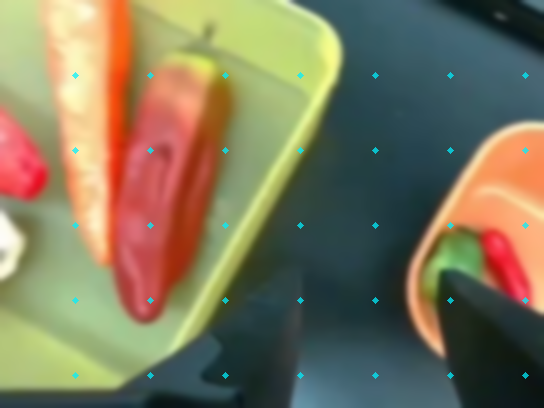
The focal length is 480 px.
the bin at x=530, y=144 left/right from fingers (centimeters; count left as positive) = -7
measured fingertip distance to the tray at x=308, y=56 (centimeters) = 14
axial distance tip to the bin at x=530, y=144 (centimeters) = 10
